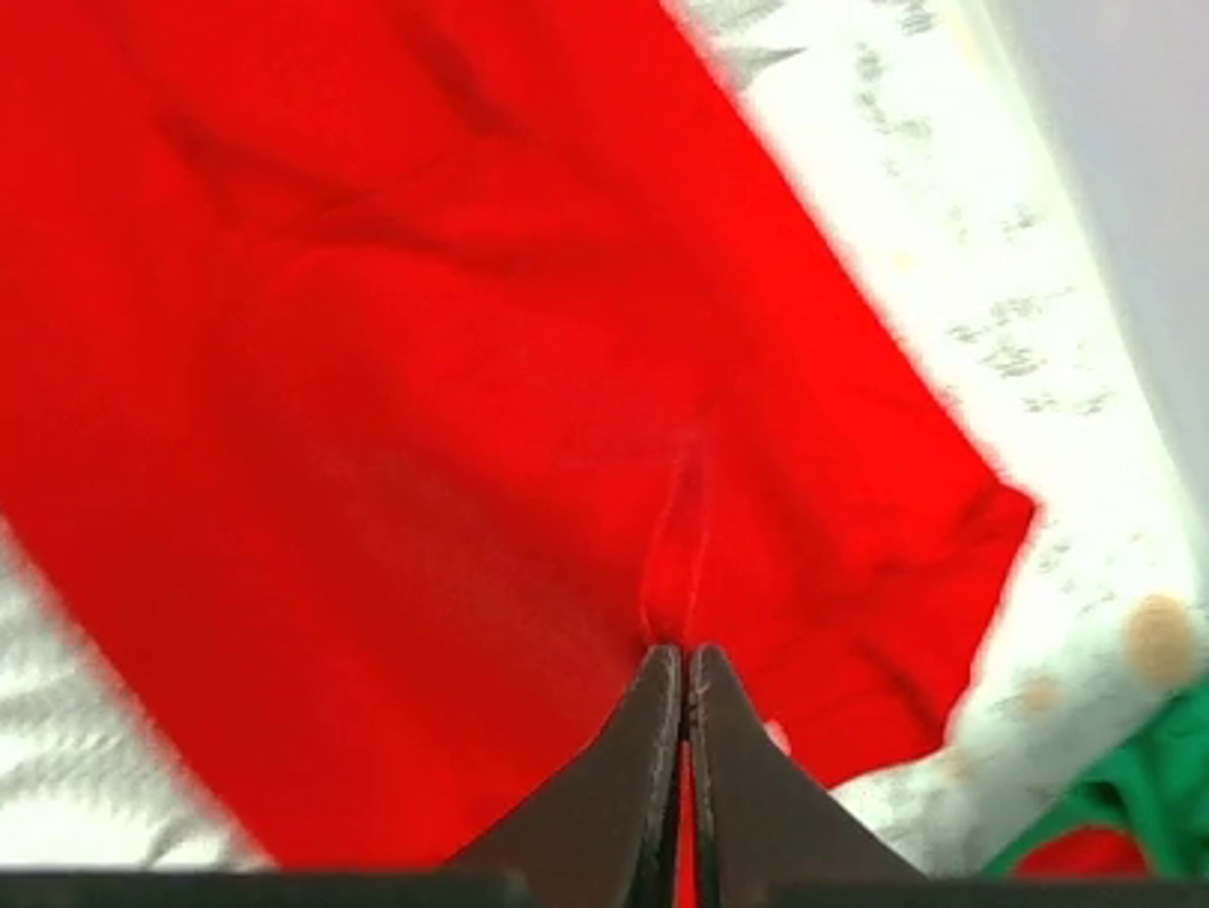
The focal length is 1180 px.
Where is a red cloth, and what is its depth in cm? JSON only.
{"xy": [255, 150], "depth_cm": 35.3}
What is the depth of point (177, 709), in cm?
33.7
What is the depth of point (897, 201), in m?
0.447
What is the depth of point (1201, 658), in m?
0.498
